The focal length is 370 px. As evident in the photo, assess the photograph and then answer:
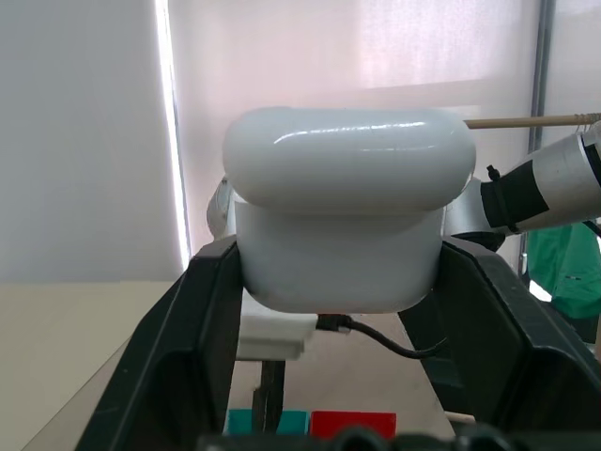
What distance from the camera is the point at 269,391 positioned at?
0.779 feet

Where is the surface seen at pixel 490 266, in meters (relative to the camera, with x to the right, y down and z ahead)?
(0.039, 0.009, 0.077)

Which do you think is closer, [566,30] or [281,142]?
[281,142]

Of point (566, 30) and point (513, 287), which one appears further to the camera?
point (566, 30)

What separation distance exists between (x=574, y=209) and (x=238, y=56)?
854mm

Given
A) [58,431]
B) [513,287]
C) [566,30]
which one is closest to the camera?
[513,287]

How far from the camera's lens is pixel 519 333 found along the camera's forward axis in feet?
0.20

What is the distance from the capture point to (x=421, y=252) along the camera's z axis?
8.7 cm

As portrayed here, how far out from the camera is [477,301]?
74 millimetres

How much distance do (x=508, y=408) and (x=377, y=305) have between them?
3.5 cm

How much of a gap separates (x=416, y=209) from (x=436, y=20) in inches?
39.84

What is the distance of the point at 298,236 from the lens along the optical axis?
8.6cm

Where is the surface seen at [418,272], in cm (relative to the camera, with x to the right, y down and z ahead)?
(2.8, 1.2, 8.9)

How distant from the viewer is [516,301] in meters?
0.07

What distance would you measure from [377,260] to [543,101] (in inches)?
42.69

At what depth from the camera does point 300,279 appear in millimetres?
90

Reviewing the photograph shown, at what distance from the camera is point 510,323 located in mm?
62

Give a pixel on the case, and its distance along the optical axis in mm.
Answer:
(343, 215), 83 mm
